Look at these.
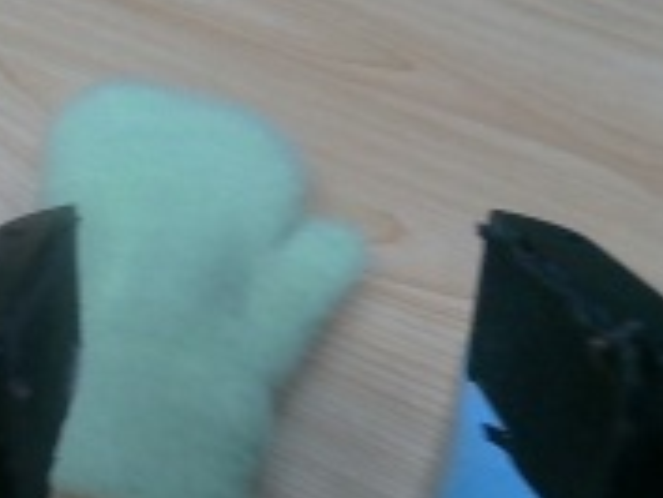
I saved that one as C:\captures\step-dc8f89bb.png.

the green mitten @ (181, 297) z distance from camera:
188 mm
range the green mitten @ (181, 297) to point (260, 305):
19 mm
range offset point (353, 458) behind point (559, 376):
113 mm
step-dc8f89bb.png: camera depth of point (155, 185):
198 mm
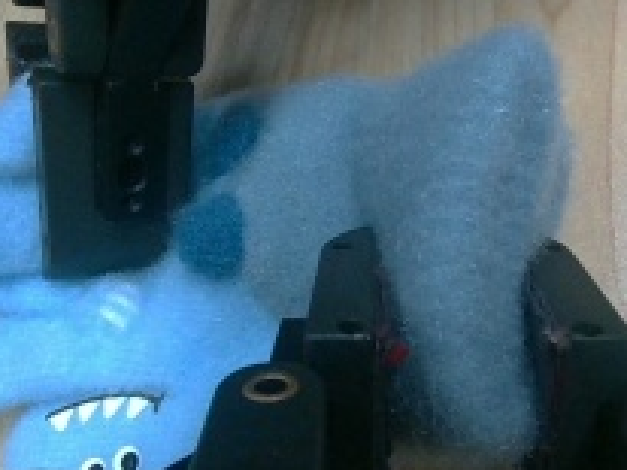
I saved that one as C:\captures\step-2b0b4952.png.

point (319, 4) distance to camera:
158 mm
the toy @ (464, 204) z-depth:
86 mm
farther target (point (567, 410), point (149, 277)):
point (149, 277)
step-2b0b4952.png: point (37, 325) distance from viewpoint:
110 mm
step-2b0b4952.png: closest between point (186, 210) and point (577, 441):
point (577, 441)
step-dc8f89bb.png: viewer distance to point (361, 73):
264 mm
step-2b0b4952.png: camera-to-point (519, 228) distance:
87 mm
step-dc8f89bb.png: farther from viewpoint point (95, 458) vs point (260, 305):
point (260, 305)
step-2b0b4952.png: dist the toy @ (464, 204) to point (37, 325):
71 mm
